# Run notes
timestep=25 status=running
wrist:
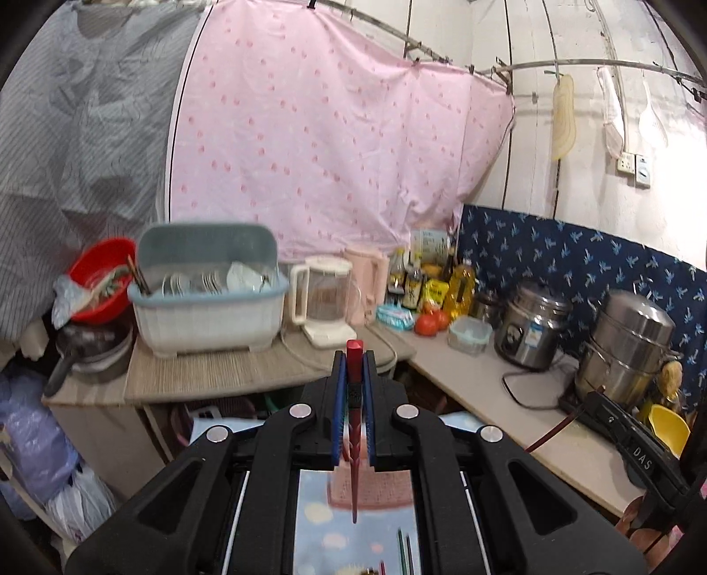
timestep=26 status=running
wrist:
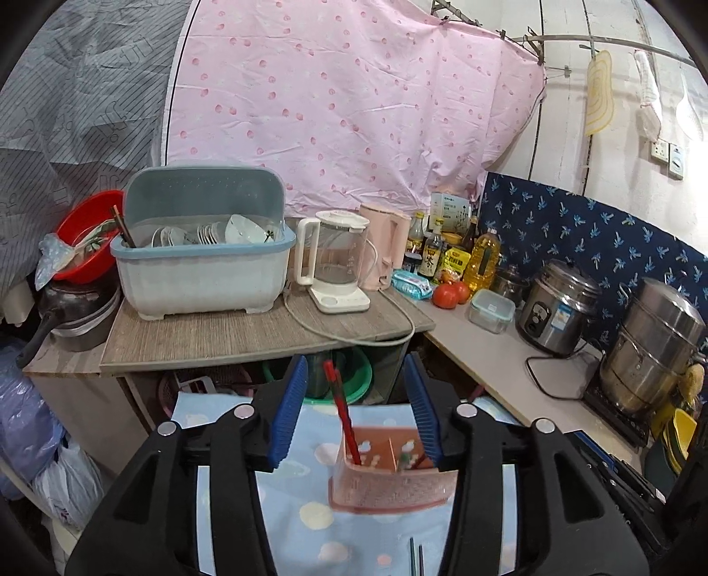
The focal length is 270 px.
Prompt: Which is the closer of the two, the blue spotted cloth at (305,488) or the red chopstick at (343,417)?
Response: The red chopstick

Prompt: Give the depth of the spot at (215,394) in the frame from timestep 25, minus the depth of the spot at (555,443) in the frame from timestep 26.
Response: 17.8 inches

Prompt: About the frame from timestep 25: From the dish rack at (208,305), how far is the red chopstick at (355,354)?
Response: 21.1 inches

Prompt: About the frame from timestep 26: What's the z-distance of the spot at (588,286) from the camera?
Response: 22.8 inches

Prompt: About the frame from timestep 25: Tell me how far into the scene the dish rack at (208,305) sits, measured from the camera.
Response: 21.3 inches

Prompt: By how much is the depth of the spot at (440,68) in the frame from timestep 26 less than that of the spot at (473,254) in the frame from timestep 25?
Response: 19.7 inches

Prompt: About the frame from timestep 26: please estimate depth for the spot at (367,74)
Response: 26.1 inches

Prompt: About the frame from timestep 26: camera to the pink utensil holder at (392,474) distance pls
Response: 9.3 inches

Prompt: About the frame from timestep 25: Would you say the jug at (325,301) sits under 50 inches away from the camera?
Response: Yes

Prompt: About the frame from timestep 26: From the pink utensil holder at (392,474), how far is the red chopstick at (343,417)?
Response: 3.3 inches

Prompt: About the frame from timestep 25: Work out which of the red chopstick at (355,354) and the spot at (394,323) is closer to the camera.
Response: The red chopstick at (355,354)

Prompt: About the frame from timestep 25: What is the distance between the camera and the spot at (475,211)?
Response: 47.9 inches

